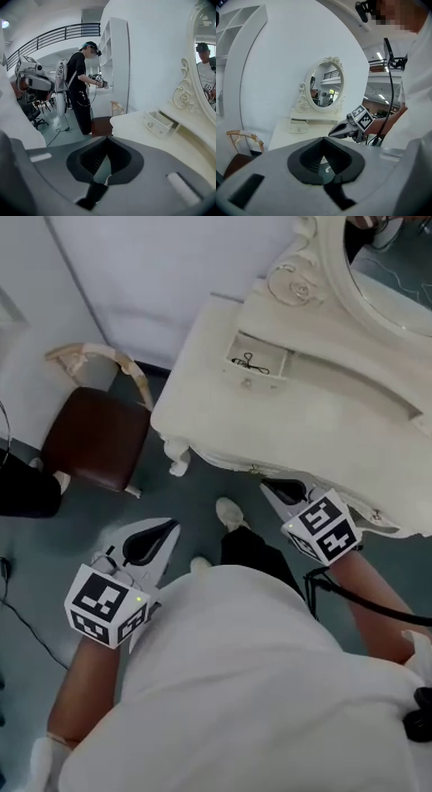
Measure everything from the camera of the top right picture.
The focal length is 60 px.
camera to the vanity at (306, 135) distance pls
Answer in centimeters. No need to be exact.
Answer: 52 centimeters
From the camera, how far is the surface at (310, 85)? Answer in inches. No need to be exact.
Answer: 28 inches
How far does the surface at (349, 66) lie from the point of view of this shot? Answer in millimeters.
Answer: 897 millimeters
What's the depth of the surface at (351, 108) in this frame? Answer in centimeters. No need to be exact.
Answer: 118 centimeters
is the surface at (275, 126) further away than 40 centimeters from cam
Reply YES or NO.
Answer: YES
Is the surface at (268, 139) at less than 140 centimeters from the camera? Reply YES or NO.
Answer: YES
